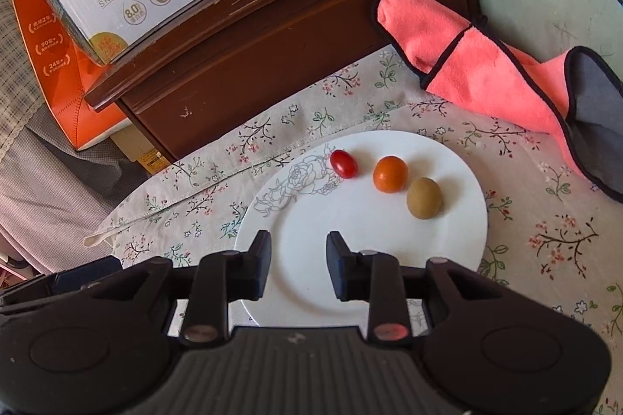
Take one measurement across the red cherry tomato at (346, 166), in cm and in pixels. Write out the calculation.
Physical size ~ 3.0 cm
Edge pixels: (331, 152), (356, 176)
Size in the image = sqrt((356 - 331)**2 + (176 - 152)**2) = 35 px
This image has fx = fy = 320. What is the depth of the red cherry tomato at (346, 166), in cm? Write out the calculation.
Distance = focal length * physical size / size in the image = 320 * 3.0 / 35 = 27.4 cm
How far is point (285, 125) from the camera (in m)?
0.351
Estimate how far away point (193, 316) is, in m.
0.062
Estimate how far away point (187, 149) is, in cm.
40.6
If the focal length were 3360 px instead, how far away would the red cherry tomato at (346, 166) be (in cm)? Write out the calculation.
Distance = focal length * physical size / size in the image = 3360 * 3.0 / 35 = 288.0 cm
